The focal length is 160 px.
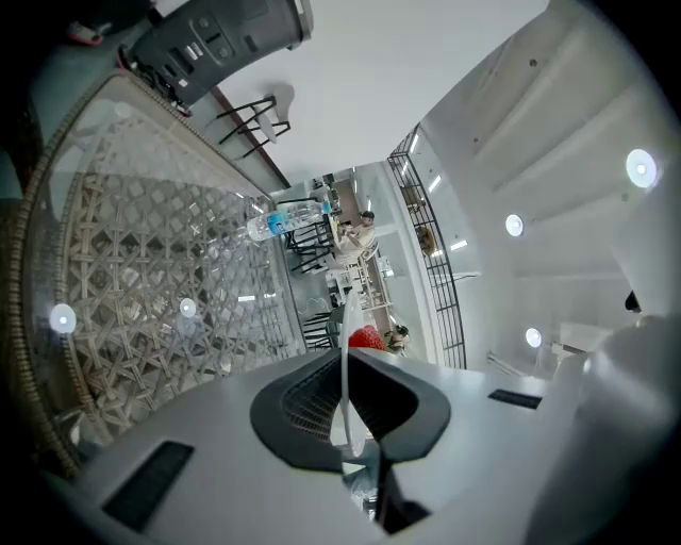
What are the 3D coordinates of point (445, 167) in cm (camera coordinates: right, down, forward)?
(355.6, -355.9, 437.7)

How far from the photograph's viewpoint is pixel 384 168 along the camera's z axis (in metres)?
4.20

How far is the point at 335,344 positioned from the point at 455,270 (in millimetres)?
6356

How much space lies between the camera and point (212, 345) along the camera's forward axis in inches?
8.19

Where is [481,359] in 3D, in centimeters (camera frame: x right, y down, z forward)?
(485.8, 306.1, 410.4)

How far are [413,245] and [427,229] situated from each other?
919mm

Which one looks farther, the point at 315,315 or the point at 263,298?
the point at 315,315

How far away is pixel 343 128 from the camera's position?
68.87 inches

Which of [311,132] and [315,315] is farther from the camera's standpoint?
[315,315]

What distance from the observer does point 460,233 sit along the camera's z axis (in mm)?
5128

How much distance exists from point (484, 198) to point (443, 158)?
1.98 meters

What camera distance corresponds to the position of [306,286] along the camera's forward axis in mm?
2678

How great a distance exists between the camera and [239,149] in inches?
52.31

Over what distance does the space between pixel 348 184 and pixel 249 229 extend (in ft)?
28.19

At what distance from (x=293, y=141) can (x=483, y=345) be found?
24.718ft

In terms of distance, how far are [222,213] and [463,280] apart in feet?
20.88

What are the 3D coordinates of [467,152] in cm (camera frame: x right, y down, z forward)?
(416.7, -392.6, 375.6)

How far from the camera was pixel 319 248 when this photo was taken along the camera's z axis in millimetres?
2232

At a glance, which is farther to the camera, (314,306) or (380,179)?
(380,179)

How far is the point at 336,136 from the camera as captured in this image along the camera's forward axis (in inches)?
74.51

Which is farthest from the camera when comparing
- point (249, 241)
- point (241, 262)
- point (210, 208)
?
point (249, 241)

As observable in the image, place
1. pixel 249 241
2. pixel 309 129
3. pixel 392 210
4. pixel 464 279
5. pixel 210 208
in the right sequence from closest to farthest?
1. pixel 210 208
2. pixel 249 241
3. pixel 309 129
4. pixel 392 210
5. pixel 464 279

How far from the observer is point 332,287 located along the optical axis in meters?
4.64
